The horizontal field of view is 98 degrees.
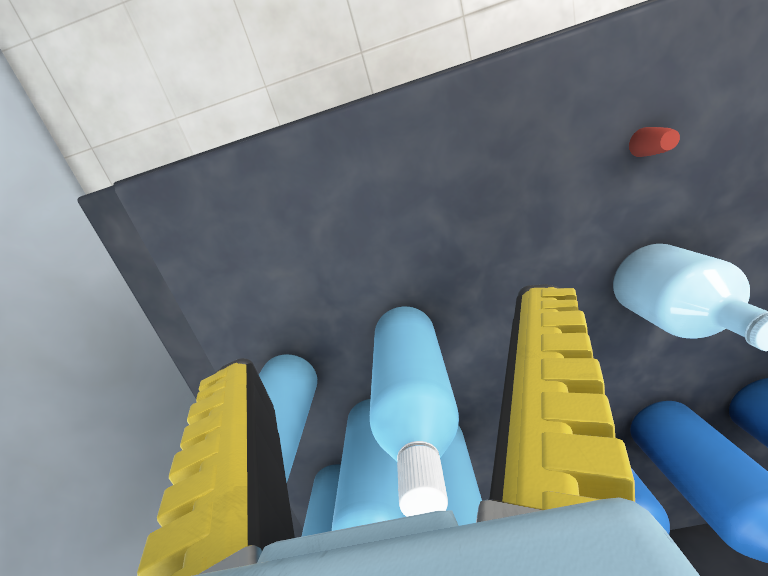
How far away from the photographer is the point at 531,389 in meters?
0.08

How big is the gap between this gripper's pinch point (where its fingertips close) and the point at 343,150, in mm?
245

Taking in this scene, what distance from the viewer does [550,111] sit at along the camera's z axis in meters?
0.31

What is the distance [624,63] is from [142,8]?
123.9 centimetres

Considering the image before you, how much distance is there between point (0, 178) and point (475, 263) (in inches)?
49.27

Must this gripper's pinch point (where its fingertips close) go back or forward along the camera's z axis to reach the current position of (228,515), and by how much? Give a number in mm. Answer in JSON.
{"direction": "back", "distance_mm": 70}

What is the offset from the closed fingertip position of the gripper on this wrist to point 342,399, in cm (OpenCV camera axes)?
(-5.4, 11.3, 28.3)

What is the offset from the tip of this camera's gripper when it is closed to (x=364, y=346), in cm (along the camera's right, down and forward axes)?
(-2.4, 4.2, 25.7)

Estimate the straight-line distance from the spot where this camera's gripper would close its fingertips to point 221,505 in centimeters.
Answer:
7.8

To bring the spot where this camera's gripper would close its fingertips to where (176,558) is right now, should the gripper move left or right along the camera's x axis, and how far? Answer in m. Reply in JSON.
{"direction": "left", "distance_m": 0.041}

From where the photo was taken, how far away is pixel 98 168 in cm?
108.2

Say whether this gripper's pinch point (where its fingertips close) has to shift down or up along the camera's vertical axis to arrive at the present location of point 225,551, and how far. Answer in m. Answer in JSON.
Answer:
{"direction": "down", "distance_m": 0.021}

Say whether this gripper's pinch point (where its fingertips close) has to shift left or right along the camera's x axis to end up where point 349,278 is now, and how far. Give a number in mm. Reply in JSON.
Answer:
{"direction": "left", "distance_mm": 39}

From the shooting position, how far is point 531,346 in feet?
0.30

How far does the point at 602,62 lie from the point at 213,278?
429 millimetres

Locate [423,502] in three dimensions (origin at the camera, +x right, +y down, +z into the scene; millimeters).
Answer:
(22, 122, 190)

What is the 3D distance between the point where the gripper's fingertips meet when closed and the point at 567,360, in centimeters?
7.2

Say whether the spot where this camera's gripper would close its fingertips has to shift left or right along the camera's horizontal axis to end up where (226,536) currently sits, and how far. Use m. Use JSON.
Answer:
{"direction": "left", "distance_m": 0.031}

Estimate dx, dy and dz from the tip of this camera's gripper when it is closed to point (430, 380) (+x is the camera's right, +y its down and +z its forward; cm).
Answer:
(3.3, 4.2, 11.0)

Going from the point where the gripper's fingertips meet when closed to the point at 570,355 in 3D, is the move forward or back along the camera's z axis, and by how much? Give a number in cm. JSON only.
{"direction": "back", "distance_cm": 5.3}
